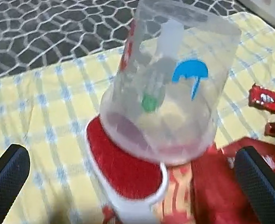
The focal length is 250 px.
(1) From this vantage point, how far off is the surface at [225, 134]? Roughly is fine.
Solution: ~26 cm.
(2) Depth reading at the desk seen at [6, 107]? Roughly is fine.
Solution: ~26 cm.
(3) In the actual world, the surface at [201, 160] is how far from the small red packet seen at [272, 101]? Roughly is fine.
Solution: ~14 cm.
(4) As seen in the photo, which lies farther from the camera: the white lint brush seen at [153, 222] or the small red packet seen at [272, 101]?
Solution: The small red packet.
